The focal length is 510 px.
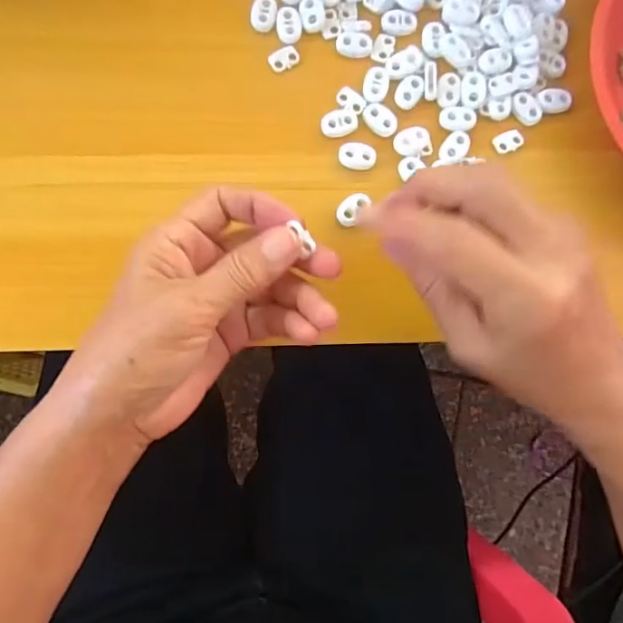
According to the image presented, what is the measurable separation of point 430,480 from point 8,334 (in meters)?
0.34

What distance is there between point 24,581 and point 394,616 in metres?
0.27

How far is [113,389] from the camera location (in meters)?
0.21

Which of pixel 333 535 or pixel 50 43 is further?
pixel 333 535

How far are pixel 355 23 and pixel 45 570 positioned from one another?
13.50 inches

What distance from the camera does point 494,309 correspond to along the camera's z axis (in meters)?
0.22

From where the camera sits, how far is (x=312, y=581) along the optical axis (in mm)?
386

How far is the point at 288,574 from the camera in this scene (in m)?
0.39

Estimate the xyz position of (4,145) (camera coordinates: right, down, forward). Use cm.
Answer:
(-18.1, -9.8, 28.3)

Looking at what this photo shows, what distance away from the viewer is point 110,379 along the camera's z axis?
207 millimetres

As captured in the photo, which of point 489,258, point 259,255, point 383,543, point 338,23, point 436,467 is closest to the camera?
point 489,258

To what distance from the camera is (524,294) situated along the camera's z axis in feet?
0.68

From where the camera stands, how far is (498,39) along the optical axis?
1.055 feet

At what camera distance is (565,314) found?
0.682ft

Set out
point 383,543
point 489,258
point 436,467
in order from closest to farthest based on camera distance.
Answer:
point 489,258 → point 383,543 → point 436,467

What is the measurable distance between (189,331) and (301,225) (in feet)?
0.23

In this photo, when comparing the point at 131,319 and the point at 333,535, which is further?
the point at 333,535

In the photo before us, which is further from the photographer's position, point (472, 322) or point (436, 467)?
point (436, 467)

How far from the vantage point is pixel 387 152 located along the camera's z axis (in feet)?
1.02

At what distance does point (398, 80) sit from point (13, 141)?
236mm

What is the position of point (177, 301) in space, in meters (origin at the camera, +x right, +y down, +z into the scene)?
(-0.057, -0.004, 0.210)

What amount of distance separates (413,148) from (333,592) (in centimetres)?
32.0

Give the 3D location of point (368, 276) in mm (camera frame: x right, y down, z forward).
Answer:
(31, -19, 283)
